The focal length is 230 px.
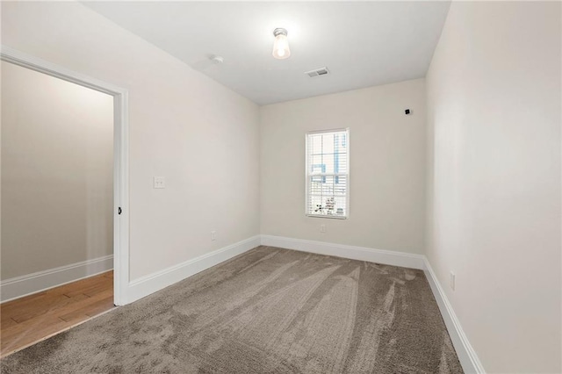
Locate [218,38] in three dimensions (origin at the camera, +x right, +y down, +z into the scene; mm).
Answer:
(-648, -1537, 2377)

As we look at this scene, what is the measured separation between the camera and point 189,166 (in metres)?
3.00

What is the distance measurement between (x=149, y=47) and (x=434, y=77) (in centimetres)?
321

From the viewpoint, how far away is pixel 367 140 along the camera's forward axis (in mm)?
3609

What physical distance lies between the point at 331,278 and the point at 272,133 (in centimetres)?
275

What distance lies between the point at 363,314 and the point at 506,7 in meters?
2.29

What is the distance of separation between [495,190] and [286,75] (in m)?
2.77

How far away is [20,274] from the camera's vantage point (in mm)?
2514

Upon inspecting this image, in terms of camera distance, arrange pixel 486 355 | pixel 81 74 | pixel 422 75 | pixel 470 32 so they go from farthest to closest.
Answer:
pixel 422 75 → pixel 81 74 → pixel 470 32 → pixel 486 355

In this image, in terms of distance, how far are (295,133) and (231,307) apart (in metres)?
2.97

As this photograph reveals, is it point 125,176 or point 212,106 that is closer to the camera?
point 125,176

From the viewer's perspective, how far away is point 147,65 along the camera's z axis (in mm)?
2480

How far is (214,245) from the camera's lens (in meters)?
3.41

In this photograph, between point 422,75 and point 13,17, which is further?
point 422,75

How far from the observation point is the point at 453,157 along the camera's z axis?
1.86 metres

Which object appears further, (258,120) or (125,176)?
(258,120)

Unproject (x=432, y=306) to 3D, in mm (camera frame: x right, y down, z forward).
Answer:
(1472, 1165, 2236)

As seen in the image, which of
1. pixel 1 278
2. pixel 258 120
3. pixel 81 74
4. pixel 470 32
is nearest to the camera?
pixel 470 32

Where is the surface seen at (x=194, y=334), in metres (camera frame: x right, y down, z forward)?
(-0.69, 1.17, 1.83)

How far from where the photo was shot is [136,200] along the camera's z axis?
2.38 meters

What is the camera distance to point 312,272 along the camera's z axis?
3.12 meters

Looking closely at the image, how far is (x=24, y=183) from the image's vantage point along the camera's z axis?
259 centimetres

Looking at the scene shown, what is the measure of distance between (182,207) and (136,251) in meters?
0.71
